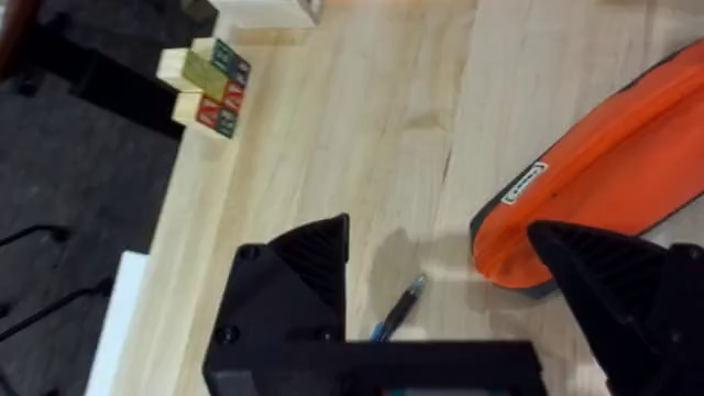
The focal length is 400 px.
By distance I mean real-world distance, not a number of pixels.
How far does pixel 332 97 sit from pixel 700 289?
332 mm

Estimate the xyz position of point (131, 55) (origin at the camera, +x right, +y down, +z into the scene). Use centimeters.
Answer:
(-104.3, -70.5, 192.3)

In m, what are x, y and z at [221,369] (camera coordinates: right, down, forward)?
(-0.038, 0.050, 0.121)

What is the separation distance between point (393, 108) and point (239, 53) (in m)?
0.216

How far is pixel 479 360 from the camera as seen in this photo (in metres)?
0.101

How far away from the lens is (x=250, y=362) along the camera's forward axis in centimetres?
12.0

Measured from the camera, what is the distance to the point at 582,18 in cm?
33.5

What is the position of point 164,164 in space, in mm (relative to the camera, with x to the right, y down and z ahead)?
(-773, -159, 1683)

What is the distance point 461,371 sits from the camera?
0.102 m

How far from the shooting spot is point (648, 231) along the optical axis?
0.263 metres

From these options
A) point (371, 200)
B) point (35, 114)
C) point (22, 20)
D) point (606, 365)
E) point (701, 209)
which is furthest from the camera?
point (35, 114)

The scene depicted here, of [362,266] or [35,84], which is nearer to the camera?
[362,266]

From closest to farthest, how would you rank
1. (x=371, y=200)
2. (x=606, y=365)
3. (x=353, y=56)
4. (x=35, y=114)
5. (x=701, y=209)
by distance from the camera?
(x=606, y=365) → (x=701, y=209) → (x=371, y=200) → (x=353, y=56) → (x=35, y=114)

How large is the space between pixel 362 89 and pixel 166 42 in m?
1.787

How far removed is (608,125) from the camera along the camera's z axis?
224mm

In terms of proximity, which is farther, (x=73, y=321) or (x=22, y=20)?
(x=73, y=321)

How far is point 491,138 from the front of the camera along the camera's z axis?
1.120 feet

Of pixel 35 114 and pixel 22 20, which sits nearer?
pixel 22 20

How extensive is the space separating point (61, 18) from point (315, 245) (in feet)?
9.176

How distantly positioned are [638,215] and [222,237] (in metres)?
0.360

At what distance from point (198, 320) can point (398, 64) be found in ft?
1.074

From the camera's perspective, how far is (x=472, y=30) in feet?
1.215

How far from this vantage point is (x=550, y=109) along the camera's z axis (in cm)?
32.8
